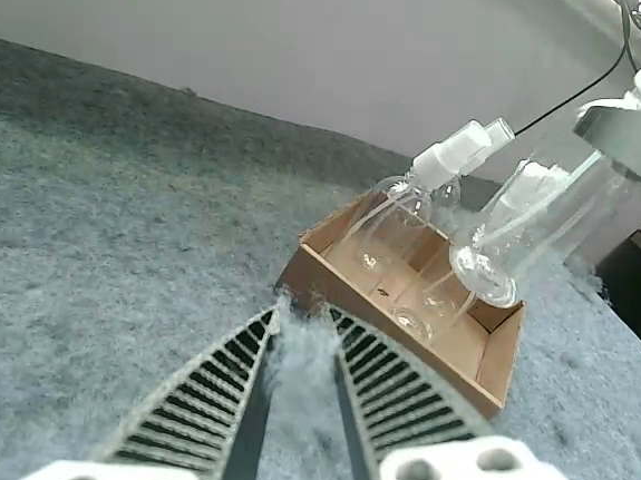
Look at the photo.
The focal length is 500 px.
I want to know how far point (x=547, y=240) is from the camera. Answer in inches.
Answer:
Roughly 11.7 in from the viewpoint.
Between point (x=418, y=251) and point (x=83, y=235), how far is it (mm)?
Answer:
I get 267 mm.
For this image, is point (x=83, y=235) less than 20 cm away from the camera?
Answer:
no
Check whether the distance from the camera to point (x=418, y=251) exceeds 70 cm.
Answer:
no
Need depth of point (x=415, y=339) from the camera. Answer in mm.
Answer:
I'd say 292 mm.
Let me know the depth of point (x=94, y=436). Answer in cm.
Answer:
The camera is 20.3 cm from point (x=94, y=436).
